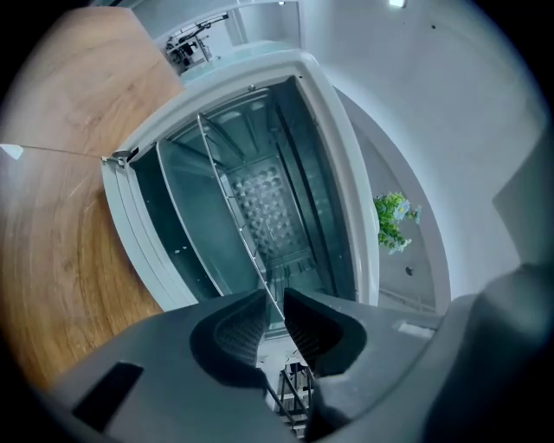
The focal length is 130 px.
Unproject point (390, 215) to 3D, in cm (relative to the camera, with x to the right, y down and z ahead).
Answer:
(20.5, -1.1, 18.8)

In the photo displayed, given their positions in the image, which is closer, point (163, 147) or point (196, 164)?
point (163, 147)

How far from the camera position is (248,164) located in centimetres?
33.1

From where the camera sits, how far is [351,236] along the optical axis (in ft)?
0.418

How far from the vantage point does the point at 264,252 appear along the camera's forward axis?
390 mm

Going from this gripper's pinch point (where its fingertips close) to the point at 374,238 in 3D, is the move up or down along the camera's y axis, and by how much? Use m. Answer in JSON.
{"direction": "up", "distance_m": 0.036}

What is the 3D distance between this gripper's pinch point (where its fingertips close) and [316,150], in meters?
0.137

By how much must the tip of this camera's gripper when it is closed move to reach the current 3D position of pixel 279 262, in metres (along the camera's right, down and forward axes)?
(0.002, 0.068, 0.271)

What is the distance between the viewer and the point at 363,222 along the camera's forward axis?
0.114 meters

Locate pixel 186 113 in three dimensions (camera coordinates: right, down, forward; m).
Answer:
(-0.090, -0.109, 0.093)

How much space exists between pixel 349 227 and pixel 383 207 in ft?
0.461

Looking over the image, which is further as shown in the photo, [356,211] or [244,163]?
[244,163]

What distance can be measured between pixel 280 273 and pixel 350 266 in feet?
0.744

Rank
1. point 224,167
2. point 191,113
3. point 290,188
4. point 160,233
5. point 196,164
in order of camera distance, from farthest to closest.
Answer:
point 290,188 → point 224,167 → point 196,164 → point 160,233 → point 191,113

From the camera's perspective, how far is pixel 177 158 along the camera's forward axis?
13.3 centimetres

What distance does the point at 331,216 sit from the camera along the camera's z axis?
15.3 cm

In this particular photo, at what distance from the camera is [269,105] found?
0.125m

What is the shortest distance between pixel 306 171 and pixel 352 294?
185 mm

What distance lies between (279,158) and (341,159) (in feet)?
0.843

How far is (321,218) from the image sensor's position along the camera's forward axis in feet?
0.565

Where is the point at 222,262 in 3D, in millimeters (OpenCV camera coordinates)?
(-77, 59, 178)

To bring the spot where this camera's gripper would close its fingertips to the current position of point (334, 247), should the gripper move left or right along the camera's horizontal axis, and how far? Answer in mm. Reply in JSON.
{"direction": "right", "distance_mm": 74}

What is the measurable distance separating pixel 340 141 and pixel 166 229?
22.7cm

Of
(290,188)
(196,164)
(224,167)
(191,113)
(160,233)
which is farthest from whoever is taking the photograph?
(290,188)

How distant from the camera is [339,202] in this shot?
12.4 centimetres

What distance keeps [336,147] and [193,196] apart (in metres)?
0.178

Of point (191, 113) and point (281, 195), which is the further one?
point (281, 195)
